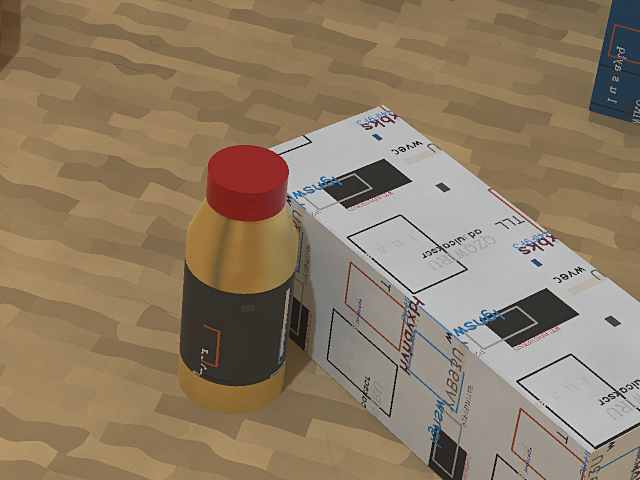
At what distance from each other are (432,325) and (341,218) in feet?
0.213

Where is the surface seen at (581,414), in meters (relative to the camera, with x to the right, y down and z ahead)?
(0.091, 0.061, 0.664)

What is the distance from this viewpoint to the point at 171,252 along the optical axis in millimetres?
823

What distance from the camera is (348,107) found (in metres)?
0.922

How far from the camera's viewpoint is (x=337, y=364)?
30.00 inches

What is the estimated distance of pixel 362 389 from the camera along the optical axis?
2.471 feet

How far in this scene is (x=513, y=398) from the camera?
26.56 inches

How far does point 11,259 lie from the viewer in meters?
0.809

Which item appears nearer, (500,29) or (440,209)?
(440,209)

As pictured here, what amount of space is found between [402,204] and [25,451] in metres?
0.175

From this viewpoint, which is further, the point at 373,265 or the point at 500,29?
the point at 500,29

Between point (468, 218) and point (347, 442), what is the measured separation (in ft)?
0.327

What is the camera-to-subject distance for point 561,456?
66.4cm

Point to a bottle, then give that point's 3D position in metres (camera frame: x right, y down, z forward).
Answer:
[238, 284], at (-0.030, 0.017, 0.707)

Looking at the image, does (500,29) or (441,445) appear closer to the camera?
(441,445)

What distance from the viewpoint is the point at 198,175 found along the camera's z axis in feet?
2.849

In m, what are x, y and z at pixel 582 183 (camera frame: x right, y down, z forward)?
(0.123, -0.026, 0.891)

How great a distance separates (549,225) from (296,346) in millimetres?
148
